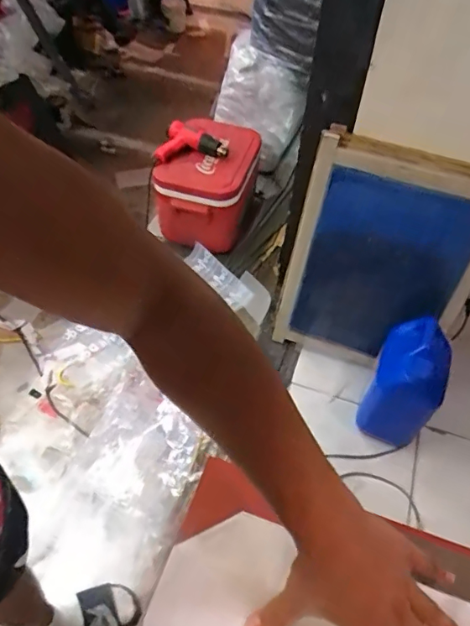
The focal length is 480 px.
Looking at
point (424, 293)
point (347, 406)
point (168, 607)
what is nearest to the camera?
point (168, 607)

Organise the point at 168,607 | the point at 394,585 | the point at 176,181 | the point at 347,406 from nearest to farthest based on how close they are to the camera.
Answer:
1. the point at 394,585
2. the point at 168,607
3. the point at 347,406
4. the point at 176,181

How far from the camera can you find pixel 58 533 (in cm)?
133.1

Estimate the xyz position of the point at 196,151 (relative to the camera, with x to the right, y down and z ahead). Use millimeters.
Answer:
(-143, -605, 1801)

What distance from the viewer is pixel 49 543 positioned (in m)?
1.315

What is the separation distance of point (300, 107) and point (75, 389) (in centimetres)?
141.4

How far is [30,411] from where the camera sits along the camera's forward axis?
1529 millimetres

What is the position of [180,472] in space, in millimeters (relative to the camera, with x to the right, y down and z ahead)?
(-150, 440, 1329)

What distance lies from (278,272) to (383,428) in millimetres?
652

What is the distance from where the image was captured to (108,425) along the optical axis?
1462 mm

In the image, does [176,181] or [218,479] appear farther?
[176,181]

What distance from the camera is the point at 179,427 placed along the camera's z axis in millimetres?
1410

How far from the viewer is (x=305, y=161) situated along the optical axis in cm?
132.5

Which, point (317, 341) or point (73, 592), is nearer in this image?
point (73, 592)

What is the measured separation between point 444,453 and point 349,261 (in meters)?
0.641

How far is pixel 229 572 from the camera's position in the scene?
1.434ft

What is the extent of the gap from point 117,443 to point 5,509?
64.0 centimetres

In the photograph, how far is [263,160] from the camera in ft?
7.130

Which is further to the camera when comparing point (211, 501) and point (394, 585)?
point (211, 501)

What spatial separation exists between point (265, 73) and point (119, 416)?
4.782ft

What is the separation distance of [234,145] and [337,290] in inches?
31.20

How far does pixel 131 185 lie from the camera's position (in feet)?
6.732

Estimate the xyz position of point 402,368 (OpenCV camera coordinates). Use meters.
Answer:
(0.429, 0.143, 1.231)
